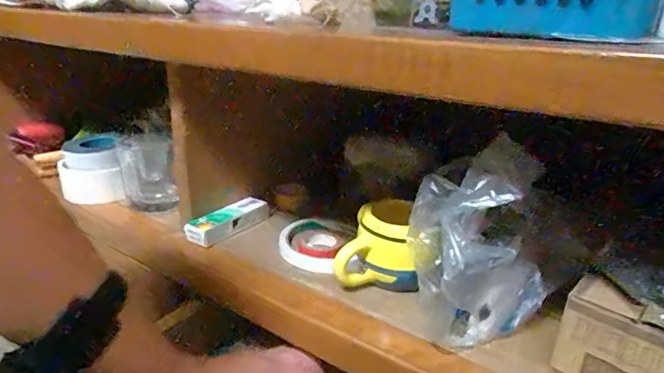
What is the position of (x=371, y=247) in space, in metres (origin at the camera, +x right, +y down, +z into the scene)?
(0.033, 0.051, 0.386)

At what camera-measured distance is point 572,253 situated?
292 millimetres

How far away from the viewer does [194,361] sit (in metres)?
0.38

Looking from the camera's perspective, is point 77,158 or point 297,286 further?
point 77,158

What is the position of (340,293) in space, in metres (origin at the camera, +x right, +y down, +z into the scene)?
(0.008, 0.091, 0.396)

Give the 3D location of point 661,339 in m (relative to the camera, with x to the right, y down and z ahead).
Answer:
(0.183, 0.085, 0.254)

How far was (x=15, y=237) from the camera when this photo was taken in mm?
301

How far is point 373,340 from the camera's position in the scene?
341mm

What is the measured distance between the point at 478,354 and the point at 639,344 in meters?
0.10

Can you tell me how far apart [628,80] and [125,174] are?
0.51 meters

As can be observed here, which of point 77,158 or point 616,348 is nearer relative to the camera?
point 616,348

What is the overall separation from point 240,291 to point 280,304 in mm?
44

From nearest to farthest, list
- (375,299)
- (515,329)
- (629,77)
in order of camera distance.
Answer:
1. (629,77)
2. (515,329)
3. (375,299)

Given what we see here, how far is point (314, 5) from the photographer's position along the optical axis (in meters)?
0.40

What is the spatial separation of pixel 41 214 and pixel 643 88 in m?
0.35

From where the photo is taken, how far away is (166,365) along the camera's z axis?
38.1 centimetres

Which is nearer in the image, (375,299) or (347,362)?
(347,362)

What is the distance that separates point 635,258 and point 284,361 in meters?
0.27

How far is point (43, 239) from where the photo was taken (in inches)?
12.23

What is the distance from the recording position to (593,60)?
19.9cm

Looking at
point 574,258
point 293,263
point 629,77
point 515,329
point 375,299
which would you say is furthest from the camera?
point 293,263

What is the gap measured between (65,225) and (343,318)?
0.688ft

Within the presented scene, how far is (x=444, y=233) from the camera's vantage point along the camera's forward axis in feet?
0.99
